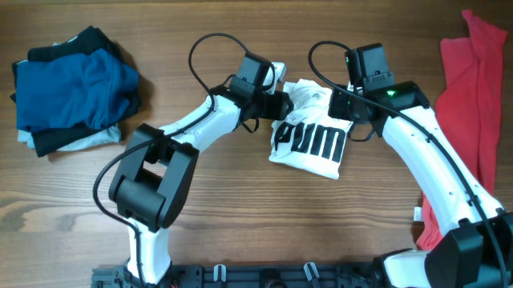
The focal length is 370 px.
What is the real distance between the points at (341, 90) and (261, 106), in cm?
16.9
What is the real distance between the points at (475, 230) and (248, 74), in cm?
45.9
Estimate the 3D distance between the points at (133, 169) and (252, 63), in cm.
32.1
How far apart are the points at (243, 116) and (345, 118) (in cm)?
20.4
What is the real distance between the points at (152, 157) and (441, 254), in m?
0.401
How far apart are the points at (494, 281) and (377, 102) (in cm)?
27.2
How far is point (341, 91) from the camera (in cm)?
71.5
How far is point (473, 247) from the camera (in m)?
0.402
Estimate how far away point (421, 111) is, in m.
0.517
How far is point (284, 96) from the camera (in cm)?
80.0
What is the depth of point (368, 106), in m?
0.547
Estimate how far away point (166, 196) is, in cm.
48.6
